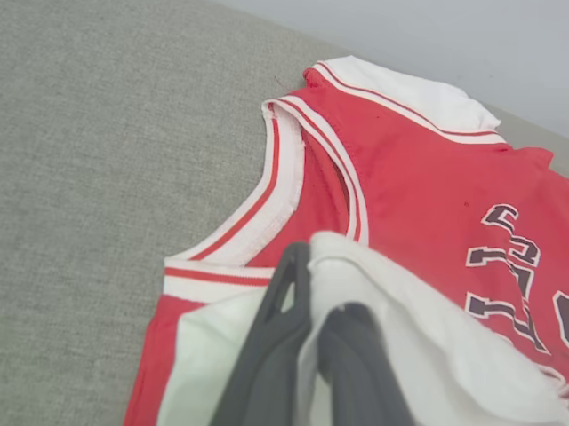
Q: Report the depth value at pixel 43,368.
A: 6.3in
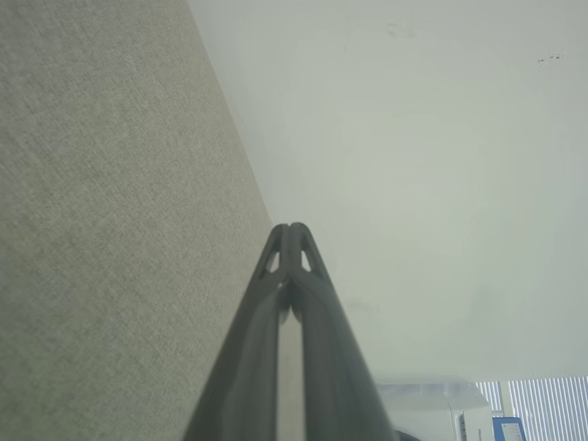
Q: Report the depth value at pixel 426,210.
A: 27.2in
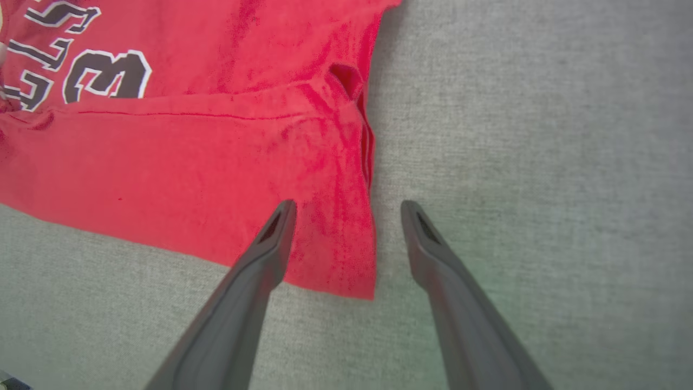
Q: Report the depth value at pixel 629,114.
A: 4.0in
